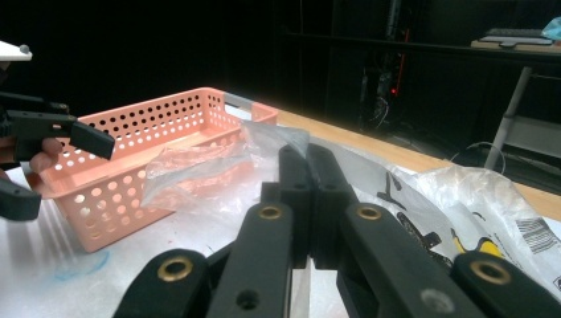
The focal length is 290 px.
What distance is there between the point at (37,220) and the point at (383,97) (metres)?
1.97 m
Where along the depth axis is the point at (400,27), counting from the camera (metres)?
1.81 m
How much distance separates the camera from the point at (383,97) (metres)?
1.97 m
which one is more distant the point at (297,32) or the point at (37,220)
the point at (297,32)
